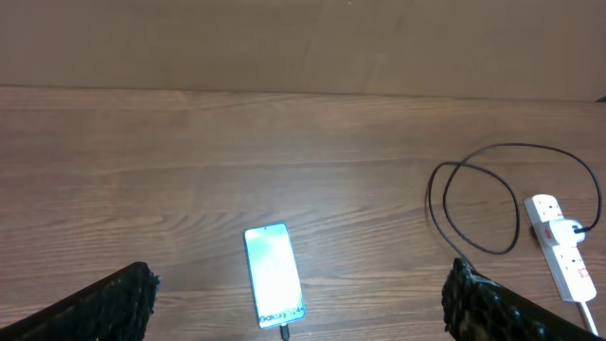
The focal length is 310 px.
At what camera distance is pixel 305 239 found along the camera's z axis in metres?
0.548

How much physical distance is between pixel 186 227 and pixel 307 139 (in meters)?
0.281

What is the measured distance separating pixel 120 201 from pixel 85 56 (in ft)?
0.832

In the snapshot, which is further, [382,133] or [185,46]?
[382,133]

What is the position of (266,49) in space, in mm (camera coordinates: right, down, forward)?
(-67, -216, 546)

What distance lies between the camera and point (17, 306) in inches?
17.31

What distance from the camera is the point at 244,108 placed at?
24.67 inches

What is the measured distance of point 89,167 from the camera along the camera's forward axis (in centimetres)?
52.9

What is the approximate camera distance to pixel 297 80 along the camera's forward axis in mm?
629

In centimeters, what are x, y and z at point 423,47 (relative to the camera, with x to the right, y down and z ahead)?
(22.6, -23.3, 57.7)

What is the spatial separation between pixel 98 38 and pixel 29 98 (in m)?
0.203

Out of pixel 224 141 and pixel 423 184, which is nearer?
pixel 224 141

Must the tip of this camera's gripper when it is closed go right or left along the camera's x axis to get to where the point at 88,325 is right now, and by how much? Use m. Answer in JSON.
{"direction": "left", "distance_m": 0.047}

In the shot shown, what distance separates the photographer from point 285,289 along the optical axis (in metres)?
0.504

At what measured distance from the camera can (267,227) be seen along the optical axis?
21.06 inches

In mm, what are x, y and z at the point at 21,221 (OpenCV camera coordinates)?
(-447, 79, 481)

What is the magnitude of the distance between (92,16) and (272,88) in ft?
1.043

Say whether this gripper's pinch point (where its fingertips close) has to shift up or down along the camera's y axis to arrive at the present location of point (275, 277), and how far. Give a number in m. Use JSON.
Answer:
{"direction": "down", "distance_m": 0.141}

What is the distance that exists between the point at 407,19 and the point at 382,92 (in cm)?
19.7

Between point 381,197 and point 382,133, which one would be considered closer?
point 381,197

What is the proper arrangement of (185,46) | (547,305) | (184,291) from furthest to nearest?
(547,305) → (185,46) → (184,291)

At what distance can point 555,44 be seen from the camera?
23.72 inches

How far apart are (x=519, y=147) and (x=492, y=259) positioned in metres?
0.292

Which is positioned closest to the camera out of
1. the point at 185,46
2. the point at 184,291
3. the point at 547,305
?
the point at 184,291

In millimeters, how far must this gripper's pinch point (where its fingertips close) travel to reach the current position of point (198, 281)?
454

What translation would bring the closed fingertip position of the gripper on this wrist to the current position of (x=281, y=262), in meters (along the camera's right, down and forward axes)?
(-0.037, 0.120, 0.423)

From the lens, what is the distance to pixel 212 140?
0.587 m
